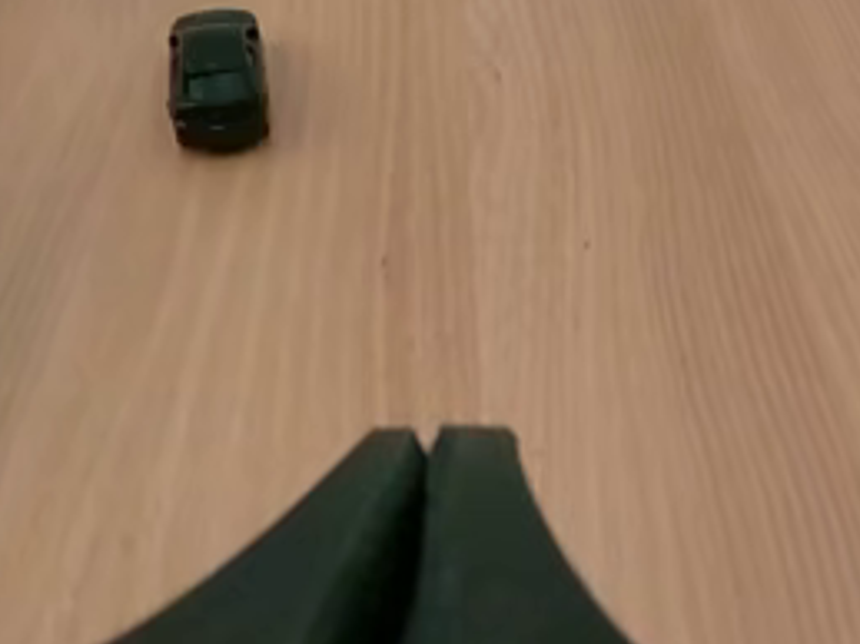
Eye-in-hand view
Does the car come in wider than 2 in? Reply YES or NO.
NO
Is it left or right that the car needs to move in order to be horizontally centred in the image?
Right
